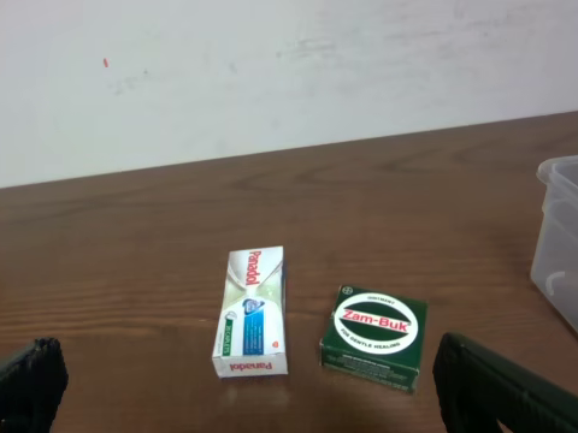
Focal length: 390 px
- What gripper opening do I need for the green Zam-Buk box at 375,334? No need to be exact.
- About 6 cm.
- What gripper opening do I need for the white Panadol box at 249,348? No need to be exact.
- About 5 cm.
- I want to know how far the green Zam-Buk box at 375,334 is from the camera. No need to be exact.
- About 26 cm.
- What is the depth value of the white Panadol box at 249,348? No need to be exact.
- About 27 cm.
